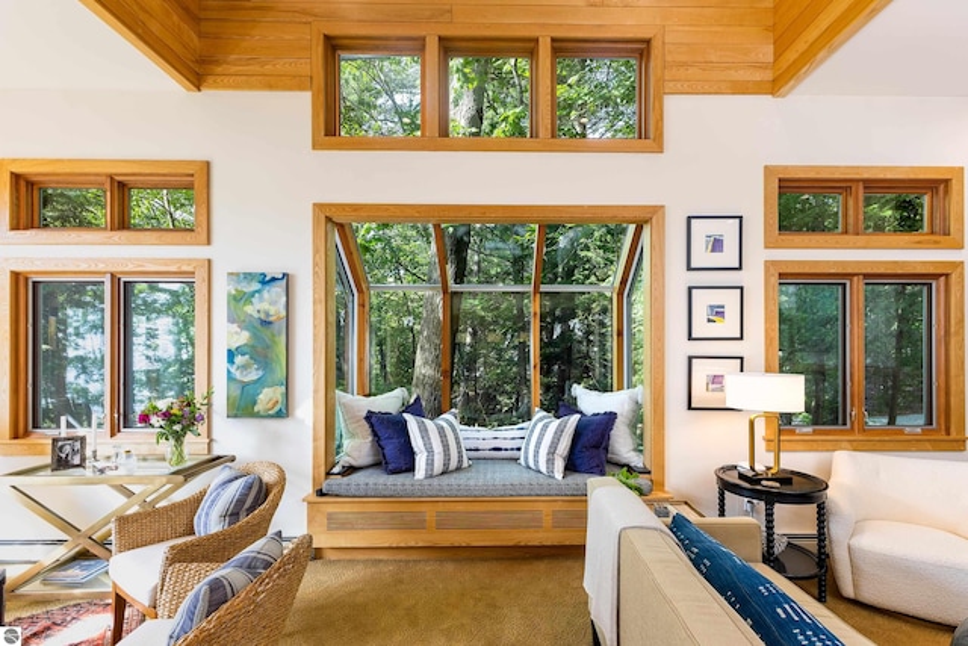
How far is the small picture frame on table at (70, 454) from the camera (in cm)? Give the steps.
Opposite edges: (50, 453), (86, 453)
Physical size: about 20.0 cm
Size in pixels = 86 - 50 = 36 px
Focal length: about 480 px
Distance = focal length * physical size / size in pixels = 480 * 20.0 / 36 = 266.7 cm
